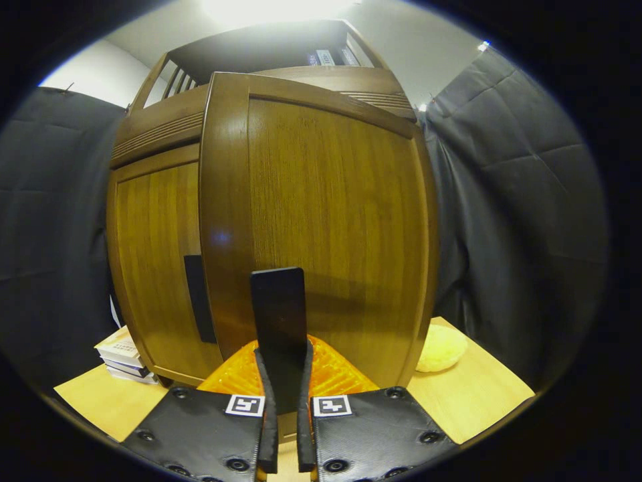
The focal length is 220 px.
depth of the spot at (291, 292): 4.4in.
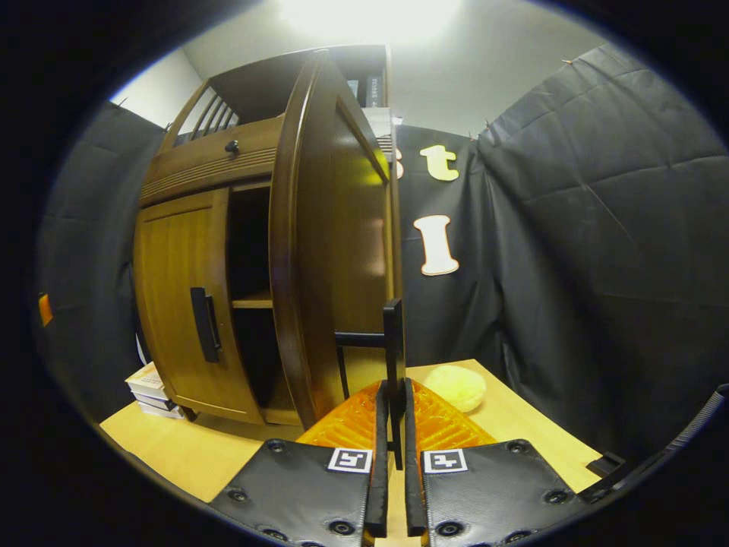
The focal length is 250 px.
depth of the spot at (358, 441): 2.8in.
